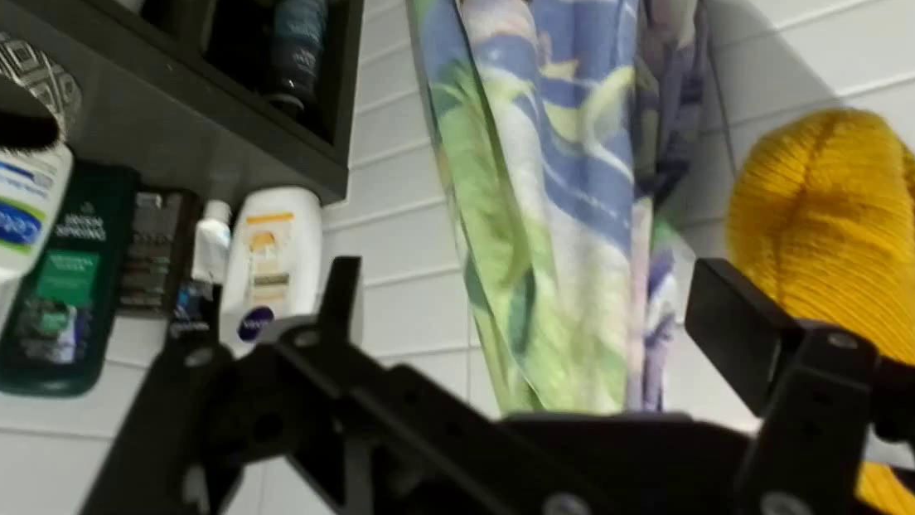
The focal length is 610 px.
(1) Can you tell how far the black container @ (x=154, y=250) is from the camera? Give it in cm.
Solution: about 63.9 centimeters
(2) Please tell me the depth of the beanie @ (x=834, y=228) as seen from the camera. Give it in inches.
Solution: about 10.3 inches
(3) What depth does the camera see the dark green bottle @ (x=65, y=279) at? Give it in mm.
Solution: about 559 millimeters
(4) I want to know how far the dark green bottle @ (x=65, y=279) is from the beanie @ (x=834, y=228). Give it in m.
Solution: about 0.586 meters
